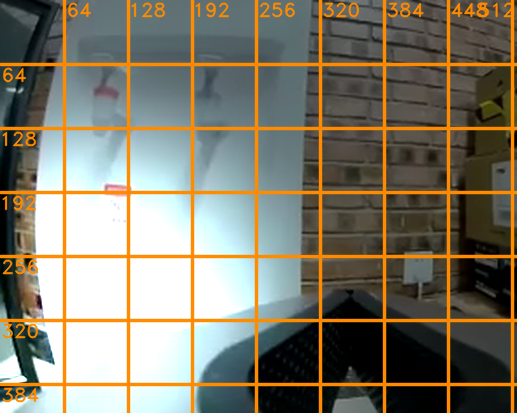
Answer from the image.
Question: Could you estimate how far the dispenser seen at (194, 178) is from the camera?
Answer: Around 29.5 centimetres.

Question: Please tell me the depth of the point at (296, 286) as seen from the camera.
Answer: Around 26.4 centimetres.

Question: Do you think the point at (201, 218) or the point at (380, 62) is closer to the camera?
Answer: The point at (201, 218).

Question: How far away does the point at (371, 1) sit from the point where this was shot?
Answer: Around 59.9 centimetres.

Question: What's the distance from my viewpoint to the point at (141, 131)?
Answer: Around 29.7 centimetres.

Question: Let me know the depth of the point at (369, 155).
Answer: Around 63.3 centimetres.

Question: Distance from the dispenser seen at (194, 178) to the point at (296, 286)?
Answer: Around 15.5 centimetres.

